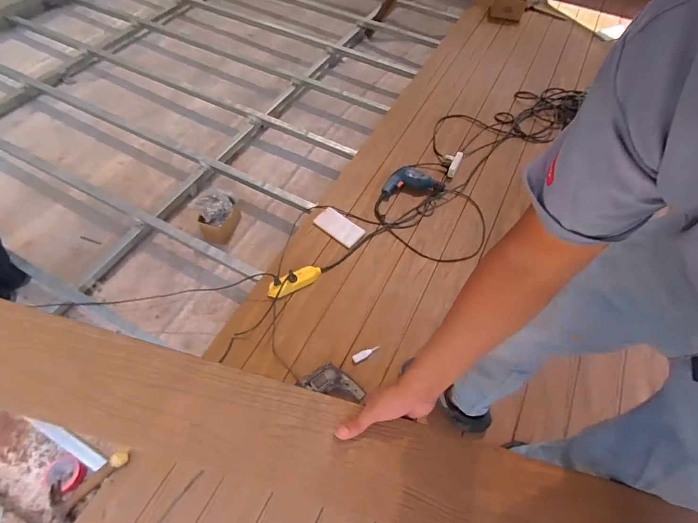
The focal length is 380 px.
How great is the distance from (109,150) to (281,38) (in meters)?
1.23

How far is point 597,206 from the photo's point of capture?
1.009 feet

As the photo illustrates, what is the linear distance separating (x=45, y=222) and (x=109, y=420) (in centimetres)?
153.0

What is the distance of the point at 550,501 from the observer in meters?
0.55

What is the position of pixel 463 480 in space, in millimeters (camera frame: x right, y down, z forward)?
(169, 322, 555)

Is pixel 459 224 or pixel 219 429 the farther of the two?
pixel 459 224

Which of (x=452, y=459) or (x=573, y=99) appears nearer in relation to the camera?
(x=452, y=459)

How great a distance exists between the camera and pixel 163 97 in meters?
2.06

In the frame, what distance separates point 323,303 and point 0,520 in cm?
108.2

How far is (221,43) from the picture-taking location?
7.563ft

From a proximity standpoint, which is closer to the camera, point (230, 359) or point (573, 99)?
point (230, 359)

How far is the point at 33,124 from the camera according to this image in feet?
6.32

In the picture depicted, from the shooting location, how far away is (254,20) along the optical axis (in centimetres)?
242.3

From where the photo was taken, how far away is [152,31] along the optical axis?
2258 millimetres

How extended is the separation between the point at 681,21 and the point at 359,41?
254.6 centimetres

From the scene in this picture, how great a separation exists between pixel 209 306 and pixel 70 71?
1.66 metres

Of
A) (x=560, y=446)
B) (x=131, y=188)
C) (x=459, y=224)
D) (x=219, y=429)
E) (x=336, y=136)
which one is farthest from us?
(x=336, y=136)

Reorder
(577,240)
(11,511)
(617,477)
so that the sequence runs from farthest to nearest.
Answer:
(11,511)
(617,477)
(577,240)

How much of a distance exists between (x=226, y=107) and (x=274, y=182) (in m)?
0.49

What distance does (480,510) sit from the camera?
0.54 meters

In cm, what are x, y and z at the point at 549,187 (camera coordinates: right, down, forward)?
(18.4, -6.8, 34.7)

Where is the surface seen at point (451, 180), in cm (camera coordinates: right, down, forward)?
(44.9, -35.6, 165.7)

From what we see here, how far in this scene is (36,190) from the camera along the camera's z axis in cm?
171.6
